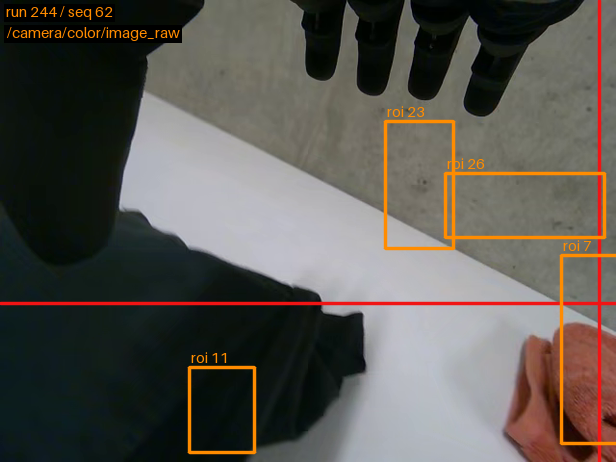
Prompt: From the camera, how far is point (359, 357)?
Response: 30 centimetres.

